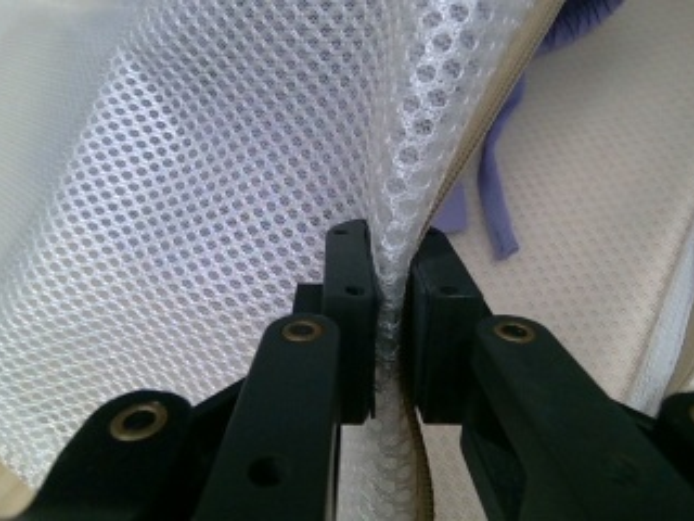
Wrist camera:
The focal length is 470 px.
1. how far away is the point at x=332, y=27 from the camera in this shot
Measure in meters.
0.13
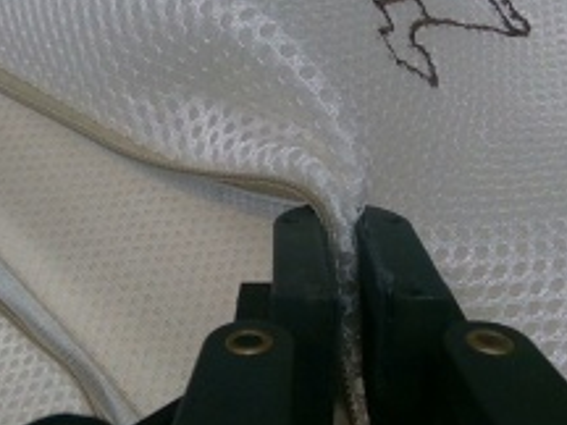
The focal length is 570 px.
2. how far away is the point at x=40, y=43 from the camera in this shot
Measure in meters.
0.16
